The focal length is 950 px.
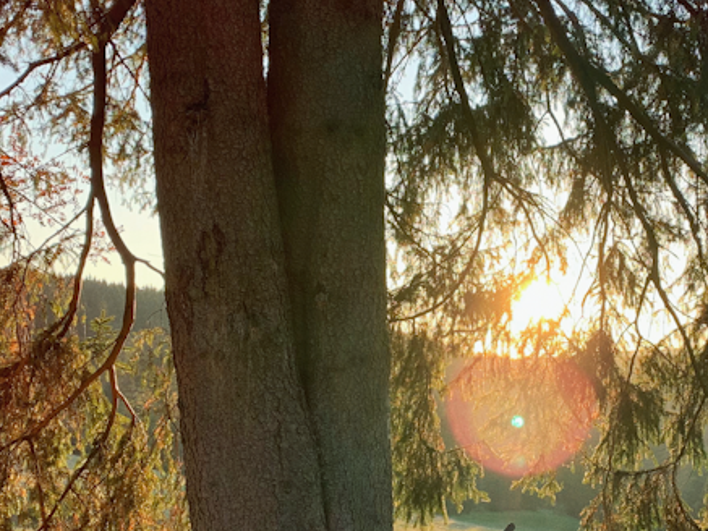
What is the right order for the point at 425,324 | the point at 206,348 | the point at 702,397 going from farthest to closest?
the point at 425,324
the point at 702,397
the point at 206,348

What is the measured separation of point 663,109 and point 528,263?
1.49 m

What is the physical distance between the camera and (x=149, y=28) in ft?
15.4

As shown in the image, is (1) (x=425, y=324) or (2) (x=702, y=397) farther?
(1) (x=425, y=324)

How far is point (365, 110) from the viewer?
4.84m

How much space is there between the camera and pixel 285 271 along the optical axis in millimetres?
4572

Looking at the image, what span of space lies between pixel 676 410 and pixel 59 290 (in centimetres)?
425

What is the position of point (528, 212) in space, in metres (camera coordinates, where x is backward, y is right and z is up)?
(-6.42, 1.19, 0.36)

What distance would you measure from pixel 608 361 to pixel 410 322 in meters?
1.38

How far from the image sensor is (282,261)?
4479 millimetres

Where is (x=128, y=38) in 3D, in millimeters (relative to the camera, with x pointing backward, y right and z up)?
(-7217, -1508, 1545)

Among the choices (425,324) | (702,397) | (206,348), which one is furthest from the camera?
(425,324)

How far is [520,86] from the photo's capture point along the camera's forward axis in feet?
20.5

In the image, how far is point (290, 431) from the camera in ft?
14.0

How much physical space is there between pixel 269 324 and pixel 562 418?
284 cm

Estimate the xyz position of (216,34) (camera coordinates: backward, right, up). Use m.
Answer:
(-4.55, -0.58, 1.01)

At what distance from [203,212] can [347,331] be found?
2.74 feet

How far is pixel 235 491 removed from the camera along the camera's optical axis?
4222 millimetres

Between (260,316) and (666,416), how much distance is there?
2.82m

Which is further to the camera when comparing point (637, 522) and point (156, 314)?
point (156, 314)

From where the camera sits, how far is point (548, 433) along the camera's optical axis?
6.47 meters

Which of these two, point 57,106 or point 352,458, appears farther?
point 57,106

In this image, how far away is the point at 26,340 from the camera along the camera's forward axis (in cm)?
673
